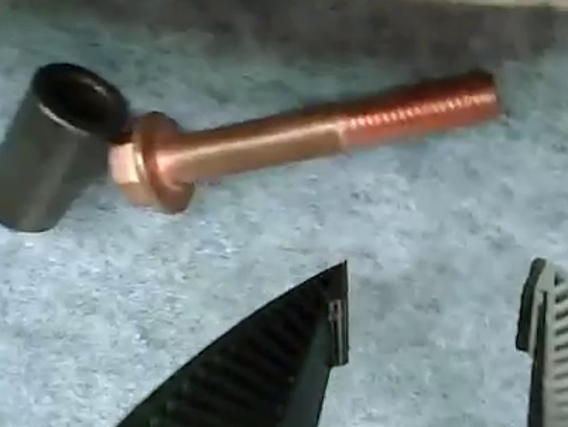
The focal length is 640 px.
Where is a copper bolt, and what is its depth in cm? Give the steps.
Pixel: (157, 166)
Opposite edges: (111, 169), (481, 122)
Size in the image = √((481 - 111)² + (169 - 122)²) = 373 px
Actual size ≈ 7.4 cm
Distance = focal length · actual size / size in the image = 640 · 7.4 / 373 = 12.7 cm
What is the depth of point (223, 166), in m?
0.131
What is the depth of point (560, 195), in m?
0.128
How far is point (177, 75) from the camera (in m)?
0.124
